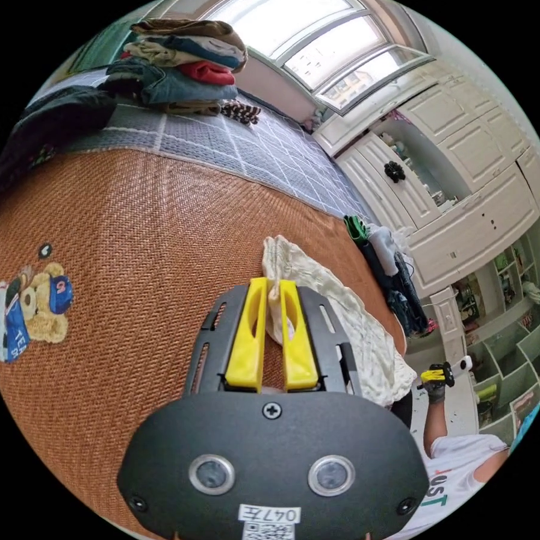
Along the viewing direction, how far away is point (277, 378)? Around 0.215m.
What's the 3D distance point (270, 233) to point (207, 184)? The distance is about 0.178m.
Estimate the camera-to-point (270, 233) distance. I'd say 0.390m.
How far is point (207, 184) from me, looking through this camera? Its depth is about 0.324m.
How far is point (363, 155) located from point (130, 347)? About 2.413m.
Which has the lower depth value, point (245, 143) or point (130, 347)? I'd say point (130, 347).
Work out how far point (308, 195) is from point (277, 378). It comes to 0.734m.
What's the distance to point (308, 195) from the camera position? Roughly 0.728m.
